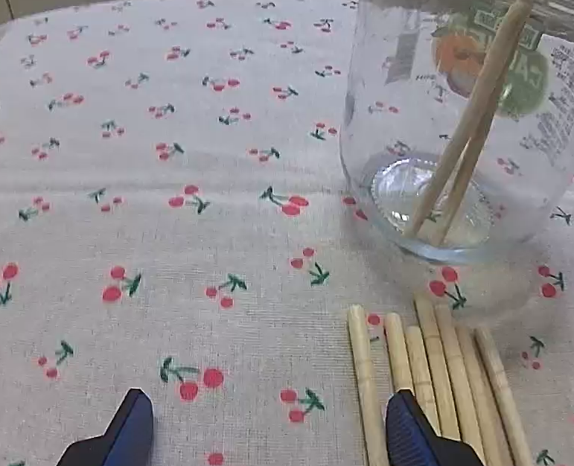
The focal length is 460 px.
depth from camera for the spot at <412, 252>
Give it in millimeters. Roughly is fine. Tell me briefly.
Around 160 mm.
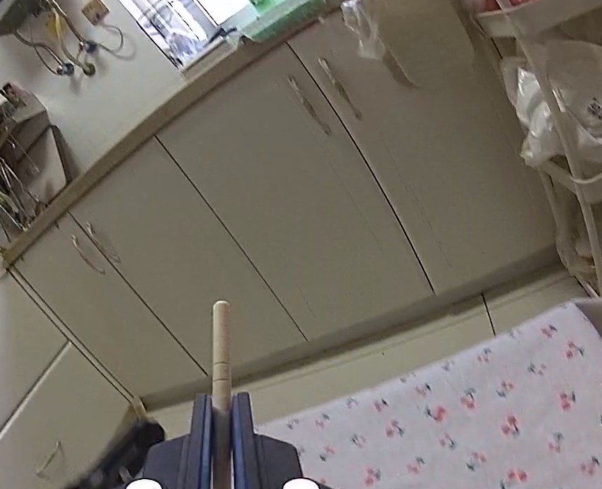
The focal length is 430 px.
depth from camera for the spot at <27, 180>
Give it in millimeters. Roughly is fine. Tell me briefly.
Around 1508 mm.
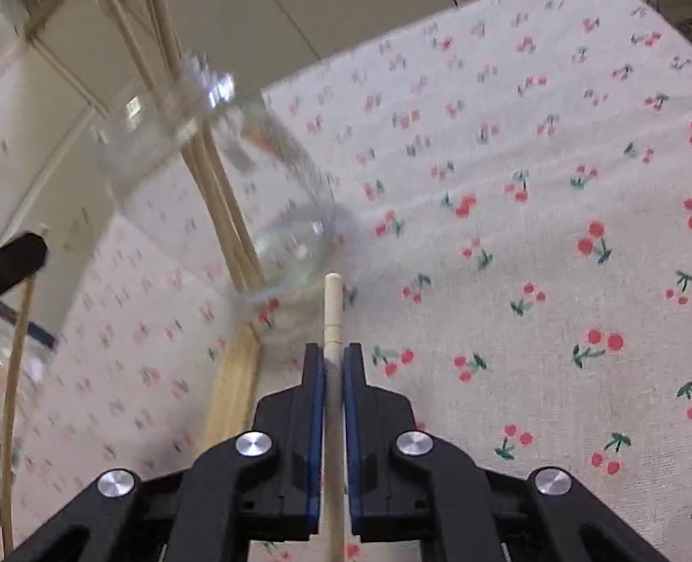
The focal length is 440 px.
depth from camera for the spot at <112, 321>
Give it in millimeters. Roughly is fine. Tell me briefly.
Around 307 mm.
